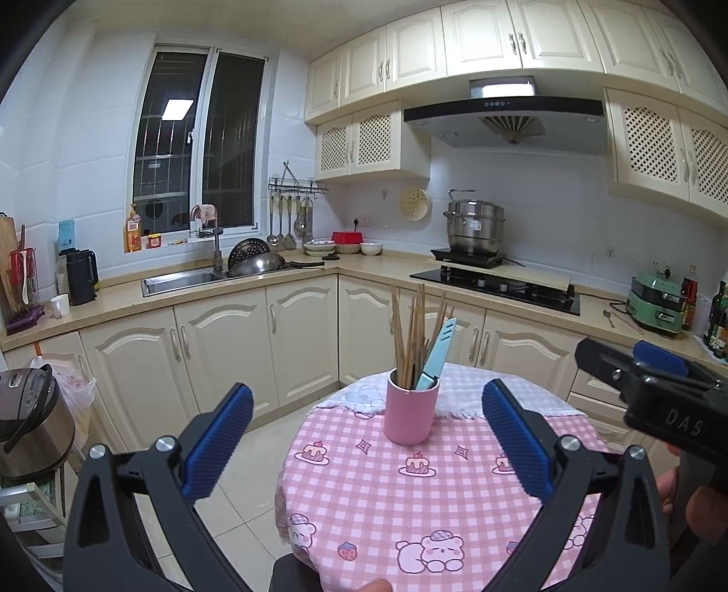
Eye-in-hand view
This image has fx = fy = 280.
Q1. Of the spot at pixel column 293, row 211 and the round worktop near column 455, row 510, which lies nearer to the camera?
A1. Closer: the round worktop near column 455, row 510

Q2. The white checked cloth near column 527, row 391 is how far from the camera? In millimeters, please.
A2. Roughly 536 mm from the viewpoint.

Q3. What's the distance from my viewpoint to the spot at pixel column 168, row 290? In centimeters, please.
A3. Around 94.4 cm.

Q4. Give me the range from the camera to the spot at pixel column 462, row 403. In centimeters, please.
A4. Maybe 51.4 cm.

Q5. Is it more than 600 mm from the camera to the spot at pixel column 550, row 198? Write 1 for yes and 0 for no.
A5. 1

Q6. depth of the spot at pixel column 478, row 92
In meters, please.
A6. Roughly 0.923 m from the viewpoint.

